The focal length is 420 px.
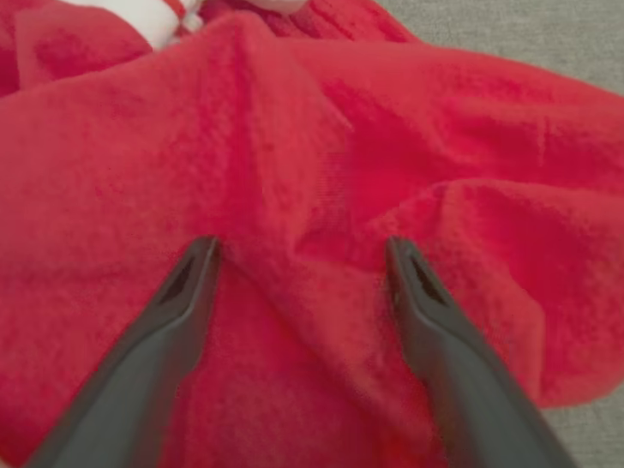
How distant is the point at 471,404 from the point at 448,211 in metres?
0.054

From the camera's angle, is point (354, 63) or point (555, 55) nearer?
point (354, 63)

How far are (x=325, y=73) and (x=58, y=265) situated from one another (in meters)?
0.085

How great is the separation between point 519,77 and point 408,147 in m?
0.037

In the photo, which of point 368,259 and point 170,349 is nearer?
point 170,349

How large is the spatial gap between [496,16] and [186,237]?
146 mm

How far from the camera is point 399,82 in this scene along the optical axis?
11.5 cm

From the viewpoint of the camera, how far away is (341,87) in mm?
113

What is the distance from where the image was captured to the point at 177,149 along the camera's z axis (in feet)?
0.349

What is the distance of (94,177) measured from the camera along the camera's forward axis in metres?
0.103

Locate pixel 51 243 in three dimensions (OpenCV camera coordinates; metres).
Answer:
(-0.064, 0.002, 0.099)

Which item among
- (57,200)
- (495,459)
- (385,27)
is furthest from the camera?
(385,27)

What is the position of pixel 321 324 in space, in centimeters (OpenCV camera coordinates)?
(0.2, 2.1, 9.9)

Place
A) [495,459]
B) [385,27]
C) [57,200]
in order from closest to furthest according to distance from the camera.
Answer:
[495,459], [57,200], [385,27]

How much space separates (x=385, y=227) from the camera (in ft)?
0.379

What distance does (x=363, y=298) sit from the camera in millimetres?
103

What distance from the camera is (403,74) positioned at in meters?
0.115

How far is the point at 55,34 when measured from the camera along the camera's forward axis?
4.26 inches

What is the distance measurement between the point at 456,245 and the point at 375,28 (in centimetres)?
8.2

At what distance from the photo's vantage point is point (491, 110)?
11.5cm

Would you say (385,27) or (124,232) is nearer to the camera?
(124,232)

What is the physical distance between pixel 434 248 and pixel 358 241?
2.0 centimetres

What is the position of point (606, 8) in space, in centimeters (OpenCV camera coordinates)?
(11.4, -8.7, 16.1)
